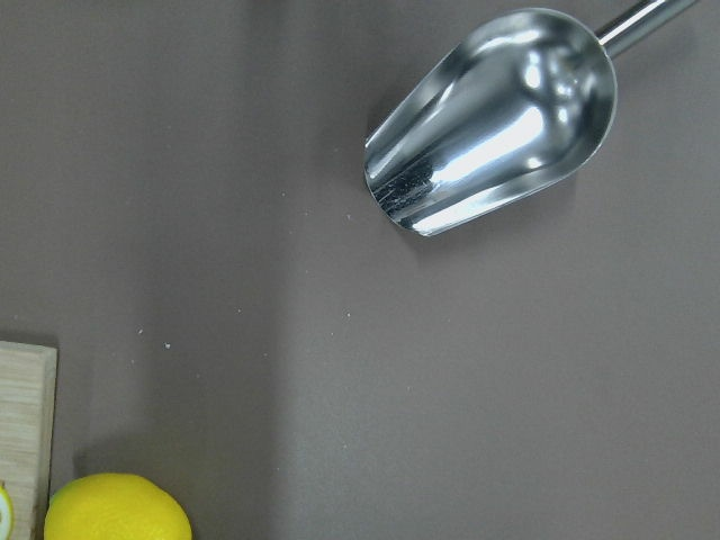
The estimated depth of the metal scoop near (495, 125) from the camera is 31cm.
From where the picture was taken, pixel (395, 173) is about 32cm away.
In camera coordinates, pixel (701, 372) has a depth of 35cm.
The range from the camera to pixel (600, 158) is 34cm.
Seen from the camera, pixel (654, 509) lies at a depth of 35cm.
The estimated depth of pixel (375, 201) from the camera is 34cm.
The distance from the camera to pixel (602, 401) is 35cm.
